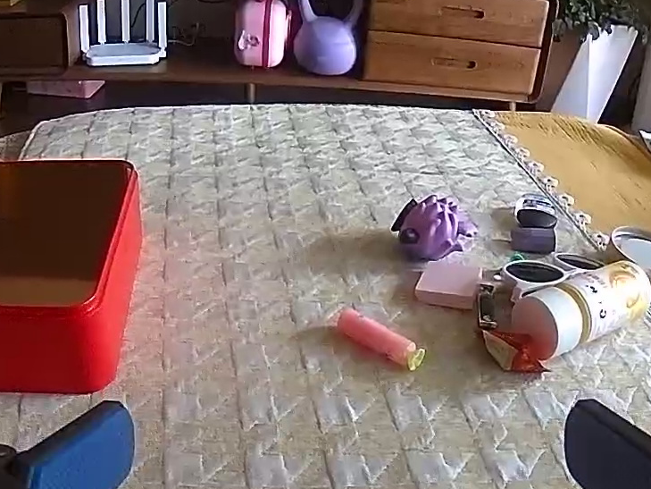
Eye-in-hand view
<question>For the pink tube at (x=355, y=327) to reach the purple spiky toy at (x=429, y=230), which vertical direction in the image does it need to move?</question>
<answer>up</answer>
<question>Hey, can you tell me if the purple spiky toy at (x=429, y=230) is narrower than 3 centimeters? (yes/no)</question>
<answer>no</answer>
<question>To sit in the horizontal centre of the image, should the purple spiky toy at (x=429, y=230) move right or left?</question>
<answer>left</answer>
